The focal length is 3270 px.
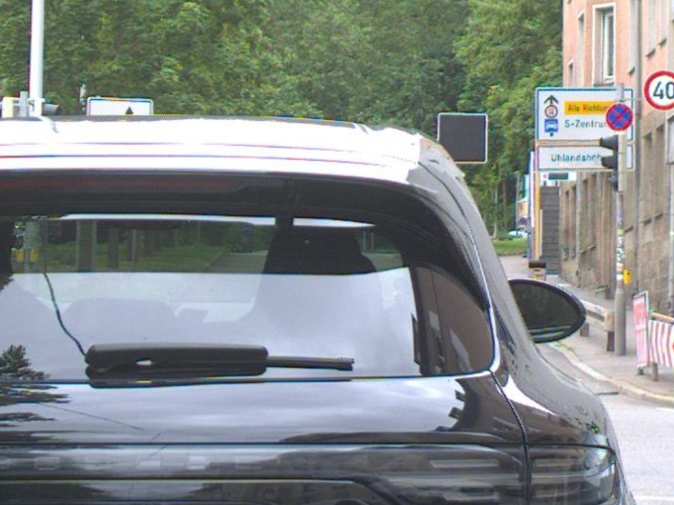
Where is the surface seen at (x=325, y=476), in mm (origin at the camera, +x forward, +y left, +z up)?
(5330, 19, -364)

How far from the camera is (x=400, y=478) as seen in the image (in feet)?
17.7

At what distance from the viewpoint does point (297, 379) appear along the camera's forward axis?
526 cm

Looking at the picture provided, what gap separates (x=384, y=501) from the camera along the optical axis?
5158 millimetres

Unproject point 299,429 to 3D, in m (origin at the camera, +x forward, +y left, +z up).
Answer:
(5.31, 0.06, -0.29)

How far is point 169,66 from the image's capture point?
6422 centimetres

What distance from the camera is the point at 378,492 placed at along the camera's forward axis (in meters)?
5.25

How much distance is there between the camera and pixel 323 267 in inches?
218

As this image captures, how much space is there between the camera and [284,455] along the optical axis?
17.0 feet

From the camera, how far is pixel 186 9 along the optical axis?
6109 cm

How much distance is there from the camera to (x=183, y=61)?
64582 millimetres
